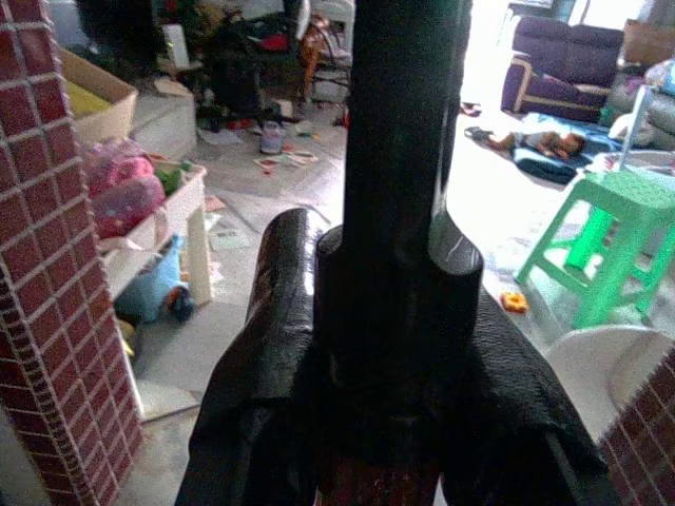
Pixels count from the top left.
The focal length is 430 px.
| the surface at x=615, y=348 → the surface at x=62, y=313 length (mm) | 1131 |
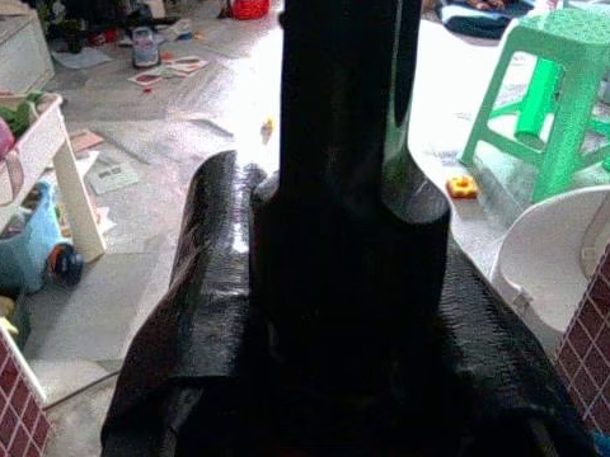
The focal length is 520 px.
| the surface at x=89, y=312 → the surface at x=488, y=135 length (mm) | 1134 |
